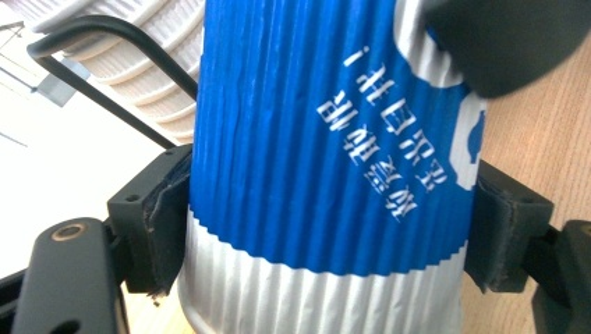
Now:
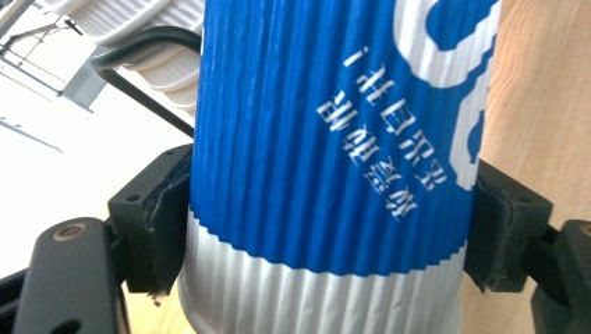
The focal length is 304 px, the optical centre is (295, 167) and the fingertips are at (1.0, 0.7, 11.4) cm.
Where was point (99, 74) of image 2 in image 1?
[38, 62]
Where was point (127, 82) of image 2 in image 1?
[72, 73]
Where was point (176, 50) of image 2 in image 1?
[115, 41]
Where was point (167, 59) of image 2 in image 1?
[107, 49]
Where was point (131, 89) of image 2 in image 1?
[77, 81]
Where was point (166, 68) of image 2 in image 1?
[106, 60]
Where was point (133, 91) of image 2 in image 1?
[79, 82]
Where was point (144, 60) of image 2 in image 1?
[82, 50]
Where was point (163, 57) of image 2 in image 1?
[102, 48]
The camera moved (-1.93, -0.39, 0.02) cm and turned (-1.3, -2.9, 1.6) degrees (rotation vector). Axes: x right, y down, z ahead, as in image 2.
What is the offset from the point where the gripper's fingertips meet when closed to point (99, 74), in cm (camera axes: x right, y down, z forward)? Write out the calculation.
In image 1: (38, 62)
Lens distortion: small
Corrected for the turn = (38, 62) rotated by (1.3, 2.9, -1.6) degrees = (59, 65)
Shift in x = 59 - 99 = -40 px
Pixels from centre = 59 - 295 = -236 px
Depth = (focal length · move right - pixels from centre · move ahead) / shift = (304 · (-1.93) - (-236) · 0.02) / (-40) = (-586.72 - (-4.72)) / (-40) = -582 / (-40) = 14.6 cm
Right of the camera = (x - centre x) · depth / focal length = (99 - 295) · 14.6 / 304 = -9.4 cm
Down from the camera = (y - centre y) · depth / focal length = (74 - 167) · 14.6 / 304 = -4.5 cm
Offset = (right, down, depth) - fingertips = (-9.4, -4.5, 14.6) - (1.0, 0.7, 11.4) = (-10.4, -5.2, 3.2) cm
Would the fingertips close on that exact spot? no
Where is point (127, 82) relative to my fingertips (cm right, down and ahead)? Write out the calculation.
In image 1: (72, 73)
Lens distortion: small
Corrected for the turn = (72, 73) rotated by (1.3, 2.9, -1.6) degrees = (91, 75)
Shift in x = 91 - 127 = -36 px
Pixels from centre = 91 - 295 = -204 px
Depth = (focal length · move right - pixels from centre · move ahead) / shift = (304 · (-1.93) - (-204) · 0.02) / (-36) = (-586.72 - (-4.08)) / (-36) = -582.64 / (-36) = 16.2 cm
Right of the camera = (x - centre x) · depth / focal length = (127 - 295) · 16.2 / 304 = -9.0 cm
Down from the camera = (y - centre y) · depth / focal length = (82 - 167) · 16.2 / 304 = -4.5 cm
Offset = (right, down, depth) - fingertips = (-9.0, -4.5, 16.2) - (1.0, 0.7, 11.4) = (-10.0, -5.2, 4.8) cm
Would the fingertips close on that exact spot? no
